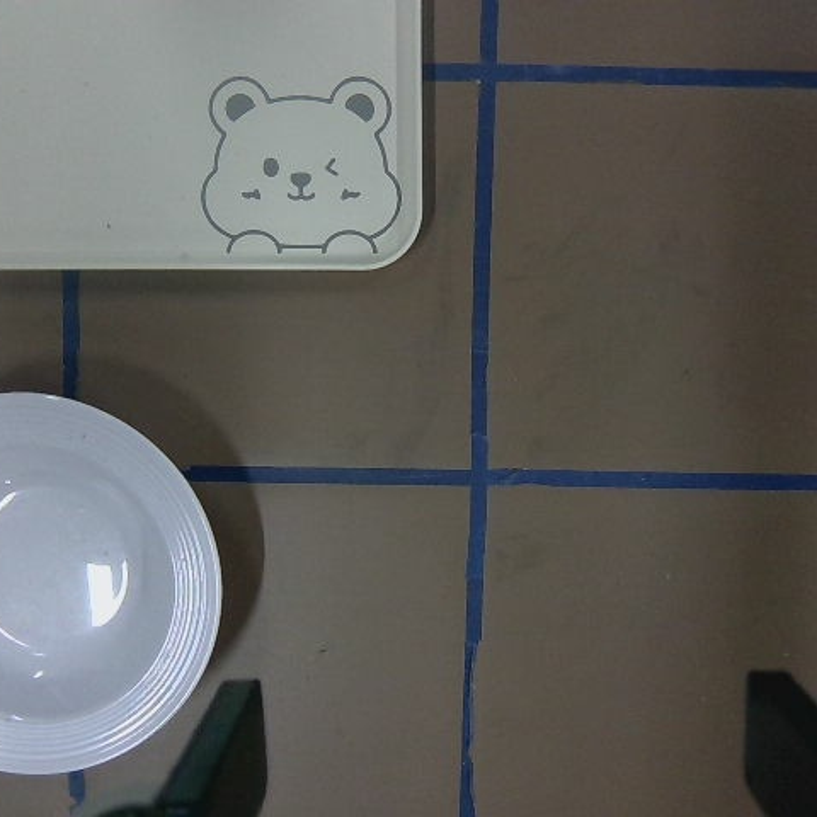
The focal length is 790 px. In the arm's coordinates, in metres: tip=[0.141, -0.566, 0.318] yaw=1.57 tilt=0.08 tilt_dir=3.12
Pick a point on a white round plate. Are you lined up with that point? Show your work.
White round plate: pixel (36, 577)
Going straight down, the gripper lands at: (462, 494)
Gap right in the picture ≈ -0.257 m
Gap up in the picture ≈ -0.046 m
Picture right, in the arm's axes = (cos(yaw), sin(yaw)) = (cos(1.57), sin(1.57)) = (0.001, 1.000)
Picture up, in the arm's axes = (-sin(yaw), cos(yaw)) = (-1.000, 0.001)
Move = gap right * picture right + gap up * picture up = -0.257 * (0.001, 1.000) + (-0.046) * (-1.000, 0.001) = (0.046, -0.257) m
New position = tip + move = (0.141, -0.566) + (0.046, -0.257) = (0.187, -0.823) m
Distance to move = sqrt(0.046^2 + (-0.257)^2) = 0.261 m
Lined up (within 0.02 m)? 0.261 >= 0.02, so no
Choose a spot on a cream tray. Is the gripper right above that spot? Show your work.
Cream tray: pixel (97, 137)
Going straight down, the gripper lands at: (462, 494)
Gap right in the picture ≈ -0.209 m
Gap up in the picture ≈ 0.214 m
Picture right, in the arm's axes = (cos(yaw), sin(yaw)) = (cos(1.57), sin(1.57)) = (0.001, 1.000)
Picture up, in the arm's axes = (-sin(yaw), cos(yaw)) = (-1.000, 0.001)
Move = gap right * picture right + gap up * picture up = -0.209 * (0.001, 1.000) + 0.214 * (-1.000, 0.001) = (-0.214, -0.209) m
New position = tip + move = (0.141, -0.566) + (-0.214, -0.209) = (-0.073, -0.775) m
Distance to move = sqrt((-0.214)^2 + (-0.209)^2) = 0.299 m
Lined up (within 0.02 m)? 0.299 >= 0.02, so no
